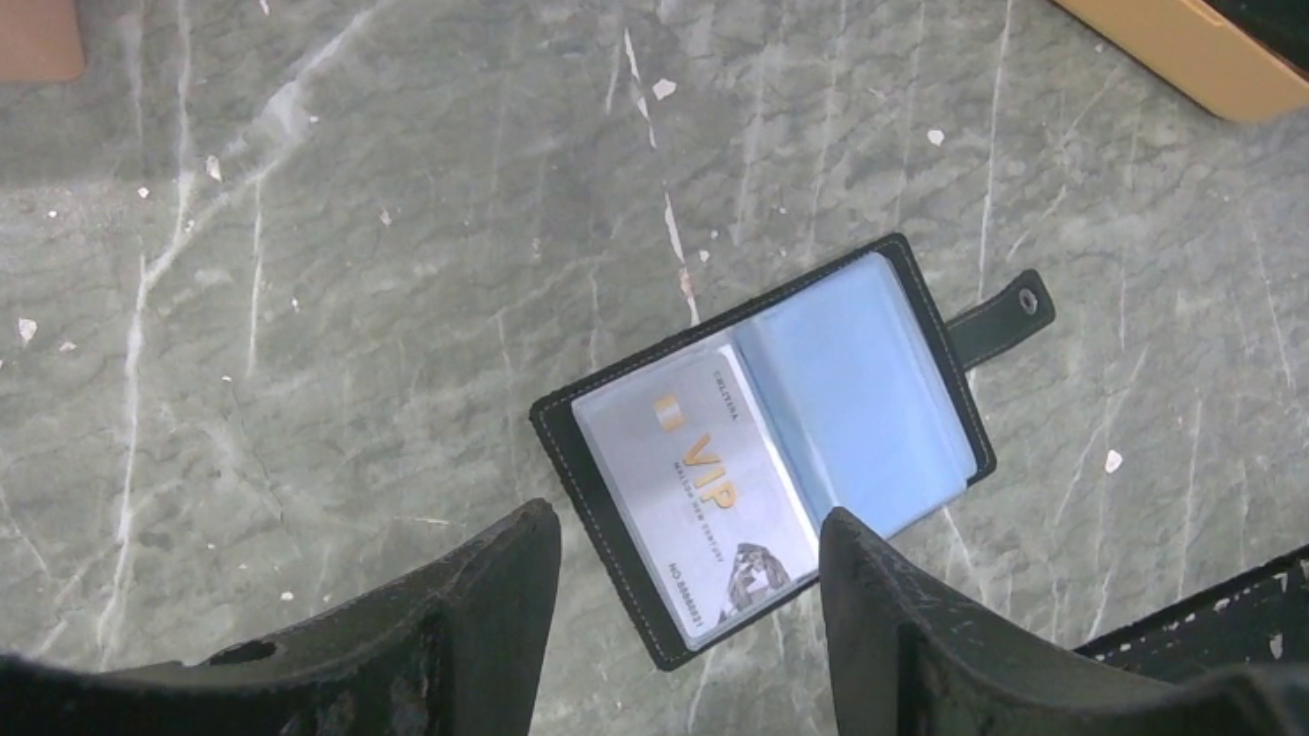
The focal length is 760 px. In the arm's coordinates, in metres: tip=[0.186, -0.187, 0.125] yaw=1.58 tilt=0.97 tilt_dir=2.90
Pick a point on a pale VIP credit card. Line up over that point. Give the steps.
Pale VIP credit card: at (673, 420)
Going straight down, the gripper lands at: (584, 490)
Error right in the image ~ 0.029 m
Error up in the image ~ 0.024 m
Image right, in the arm's axes = (cos(yaw), sin(yaw)) = (cos(1.58), sin(1.58)) = (-0.009, 1.000)
Image up, in the arm's axes = (-sin(yaw), cos(yaw)) = (-1.000, -0.009)
Move = error right * image right + error up * image up = 0.029 * (-0.009, 1.000) + 0.024 * (-1.000, -0.009) = (-0.024, 0.029) m
New position = tip + move = (0.186, -0.187) + (-0.024, 0.029) = (0.162, -0.158) m
Distance to move = sqrt((-0.024)**2 + 0.029**2) = 0.038 m
Already lined up (within 0.02 m)? 0.038 >= 0.02, so no
